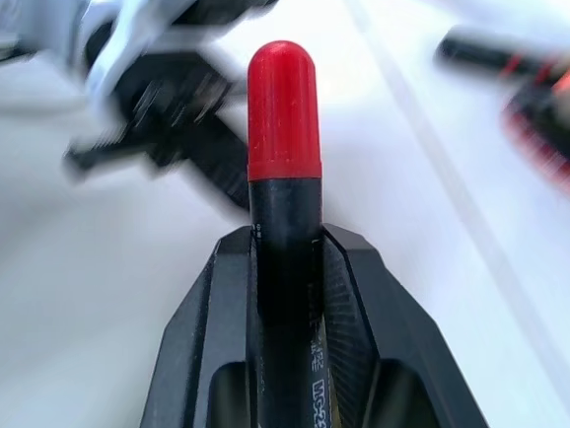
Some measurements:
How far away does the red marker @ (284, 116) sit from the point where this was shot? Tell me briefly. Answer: 9.2 cm or so.
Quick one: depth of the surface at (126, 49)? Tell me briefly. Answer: Close to 16.0 cm.
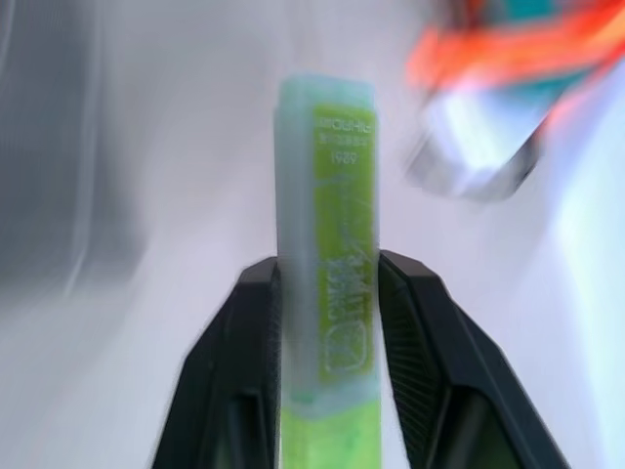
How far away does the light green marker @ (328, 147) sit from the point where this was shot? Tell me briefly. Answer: 8.9 cm or so.
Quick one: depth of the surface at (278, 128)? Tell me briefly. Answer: Close to 9.2 cm.
